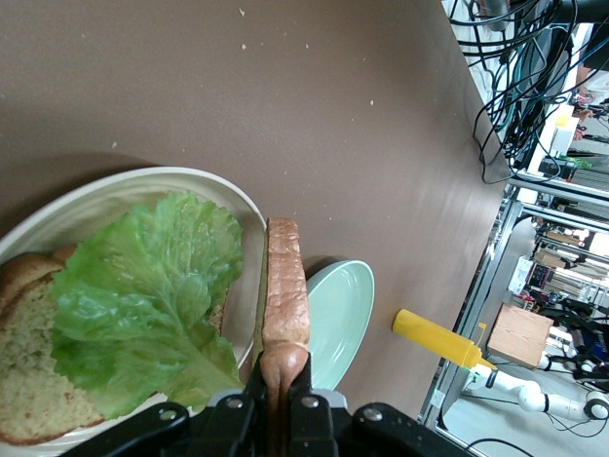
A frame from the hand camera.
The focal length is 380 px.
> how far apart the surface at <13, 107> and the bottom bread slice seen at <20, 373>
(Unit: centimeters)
12.3 centimeters
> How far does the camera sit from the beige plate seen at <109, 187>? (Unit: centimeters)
18.8 centimeters
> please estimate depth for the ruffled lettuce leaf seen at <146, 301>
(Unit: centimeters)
19.5 centimeters
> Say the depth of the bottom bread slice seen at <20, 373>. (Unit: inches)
7.1 inches
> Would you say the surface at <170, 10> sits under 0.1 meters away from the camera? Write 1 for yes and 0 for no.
0
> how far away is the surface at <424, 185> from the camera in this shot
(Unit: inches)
23.8 inches
